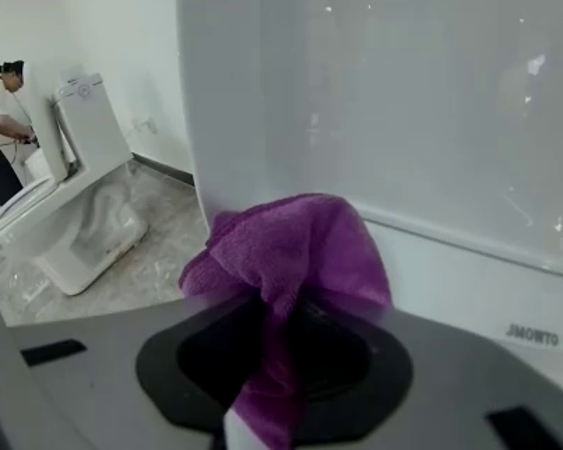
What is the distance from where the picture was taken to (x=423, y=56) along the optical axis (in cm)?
6.2

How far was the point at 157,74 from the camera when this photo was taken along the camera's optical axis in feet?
2.290

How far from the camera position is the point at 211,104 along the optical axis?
0.292 ft

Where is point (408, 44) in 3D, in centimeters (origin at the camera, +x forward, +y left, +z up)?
(6.2, -5.7, 7.5)

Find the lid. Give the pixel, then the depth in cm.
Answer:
[415, 34], 5.8 cm

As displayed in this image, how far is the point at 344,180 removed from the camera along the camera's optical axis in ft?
0.406

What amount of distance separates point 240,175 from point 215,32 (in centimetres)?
8.3

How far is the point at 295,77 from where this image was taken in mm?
97

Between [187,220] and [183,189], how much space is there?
0.960 ft

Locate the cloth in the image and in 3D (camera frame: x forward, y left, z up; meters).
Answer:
(295, 257), at (0.104, -0.007, -0.016)

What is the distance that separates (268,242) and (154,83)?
1.087 metres

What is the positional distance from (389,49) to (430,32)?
2.0 centimetres

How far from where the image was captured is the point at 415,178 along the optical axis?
3.89 inches

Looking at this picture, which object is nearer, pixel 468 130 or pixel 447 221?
pixel 468 130

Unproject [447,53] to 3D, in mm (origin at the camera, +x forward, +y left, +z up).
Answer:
(56, -72, 67)

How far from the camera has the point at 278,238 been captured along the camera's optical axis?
10.4 centimetres

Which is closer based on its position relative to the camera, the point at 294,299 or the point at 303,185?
the point at 294,299

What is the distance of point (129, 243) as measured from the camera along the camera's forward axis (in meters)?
0.867
